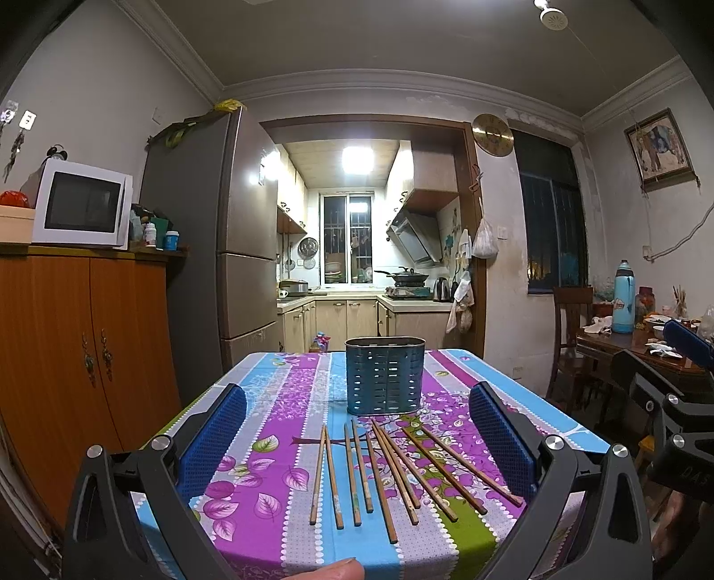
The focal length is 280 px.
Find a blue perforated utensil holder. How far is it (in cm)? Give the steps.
Position in the image: (385, 367)
Opposite edges: (346, 377), (421, 374)
Size in the image = √((421 − 346)² + (377 − 374)²) = 75 px
Physical size ≈ 14.1 cm
Depth = focal length × physical size ÷ size in the image = 280 × 14.1 ÷ 75 = 52.6 cm
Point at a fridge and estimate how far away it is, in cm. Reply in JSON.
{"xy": [209, 184], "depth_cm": 97.6}
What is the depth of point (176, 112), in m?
1.129
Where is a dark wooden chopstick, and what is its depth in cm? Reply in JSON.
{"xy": [437, 440], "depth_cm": 39.1}
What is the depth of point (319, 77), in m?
1.493
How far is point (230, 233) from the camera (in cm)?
101.1
